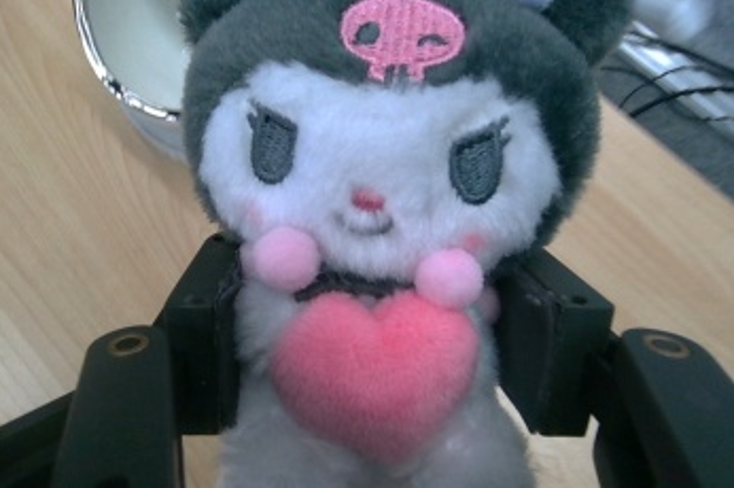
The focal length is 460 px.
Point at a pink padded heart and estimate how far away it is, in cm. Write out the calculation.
Location: (372, 368)
Edges: (289, 328), (457, 405)
Size in pixels = sqrt((457 - 289)**2 + (405 - 328)**2) = 185 px
True size ~ 2.8 cm
Depth = focal length * true size / size in pixels = 460 * 2.8 / 185 = 7.0 cm
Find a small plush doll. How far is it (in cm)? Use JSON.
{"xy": [391, 111], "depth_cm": 6.9}
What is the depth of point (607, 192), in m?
0.309
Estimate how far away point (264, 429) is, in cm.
7.4
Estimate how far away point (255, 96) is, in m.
0.072
